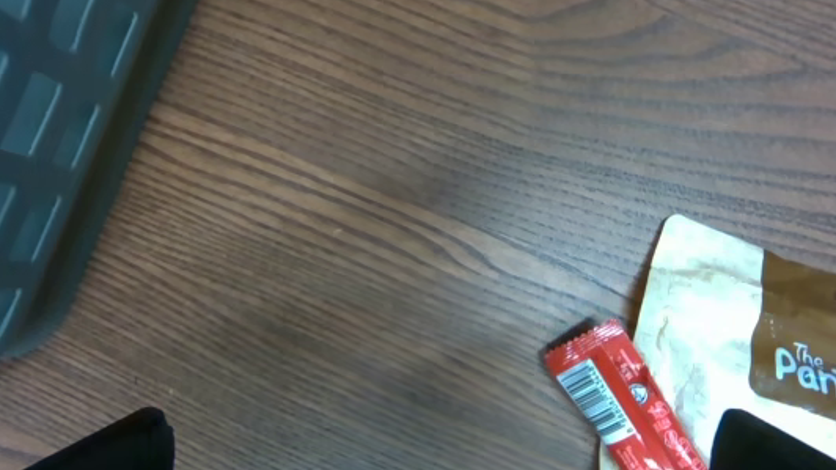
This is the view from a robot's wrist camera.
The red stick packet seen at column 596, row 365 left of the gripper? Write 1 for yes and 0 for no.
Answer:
0
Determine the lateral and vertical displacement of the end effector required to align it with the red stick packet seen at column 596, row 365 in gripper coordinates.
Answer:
right by 65 mm, down by 57 mm
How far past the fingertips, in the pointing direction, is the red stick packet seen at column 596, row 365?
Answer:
about 95 mm
